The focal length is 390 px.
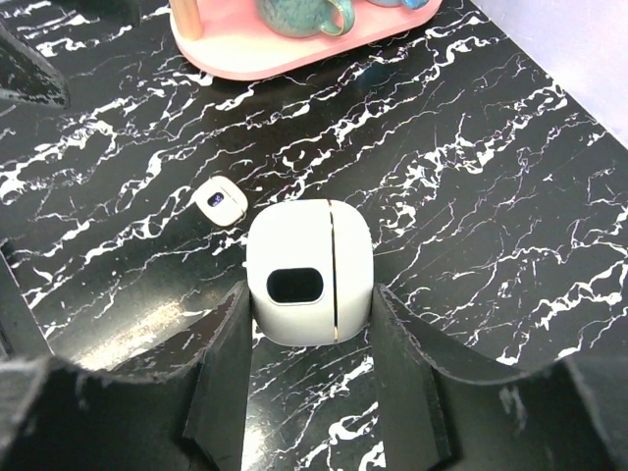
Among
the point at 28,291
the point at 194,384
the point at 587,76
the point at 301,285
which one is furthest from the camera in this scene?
the point at 587,76

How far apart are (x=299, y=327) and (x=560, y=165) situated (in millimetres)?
497

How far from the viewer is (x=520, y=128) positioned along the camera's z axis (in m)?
0.51

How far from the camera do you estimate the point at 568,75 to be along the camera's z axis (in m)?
0.53

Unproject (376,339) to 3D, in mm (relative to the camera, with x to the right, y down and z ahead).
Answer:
(19, 33, 128)

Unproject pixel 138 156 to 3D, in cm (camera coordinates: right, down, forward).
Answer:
(-20.5, -9.5, 43.8)

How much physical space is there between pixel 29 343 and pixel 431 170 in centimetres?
46.5

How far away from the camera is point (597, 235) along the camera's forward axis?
1.519 feet

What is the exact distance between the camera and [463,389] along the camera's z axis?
0.165 ft

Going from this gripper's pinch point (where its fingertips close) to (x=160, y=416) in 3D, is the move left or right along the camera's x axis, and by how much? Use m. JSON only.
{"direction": "left", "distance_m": 0.021}

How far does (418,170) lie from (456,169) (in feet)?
0.16

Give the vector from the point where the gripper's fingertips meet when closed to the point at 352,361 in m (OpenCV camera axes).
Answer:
(0.037, 0.103, 0.236)

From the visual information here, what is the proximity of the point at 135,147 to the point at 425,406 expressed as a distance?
45.9 cm

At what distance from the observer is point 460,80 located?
1.723 ft

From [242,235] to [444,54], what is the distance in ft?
1.26

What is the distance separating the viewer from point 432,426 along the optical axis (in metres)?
0.06

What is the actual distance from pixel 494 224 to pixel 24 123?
56.0cm

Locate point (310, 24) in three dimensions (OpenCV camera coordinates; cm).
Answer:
(-0.9, -25.5, 45.1)

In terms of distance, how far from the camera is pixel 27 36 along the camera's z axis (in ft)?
1.57

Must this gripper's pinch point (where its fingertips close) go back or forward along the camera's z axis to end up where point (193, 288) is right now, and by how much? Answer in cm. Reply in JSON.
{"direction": "forward", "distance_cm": 24.5}

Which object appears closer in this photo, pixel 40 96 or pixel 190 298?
pixel 40 96

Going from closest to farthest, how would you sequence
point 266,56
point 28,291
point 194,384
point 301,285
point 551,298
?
1. point 194,384
2. point 301,285
3. point 28,291
4. point 551,298
5. point 266,56

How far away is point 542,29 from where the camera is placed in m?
0.52

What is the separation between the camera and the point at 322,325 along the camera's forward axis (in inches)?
5.34

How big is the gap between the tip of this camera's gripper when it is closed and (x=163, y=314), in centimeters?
28.4

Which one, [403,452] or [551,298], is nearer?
[403,452]

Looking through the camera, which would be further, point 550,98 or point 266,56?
point 550,98
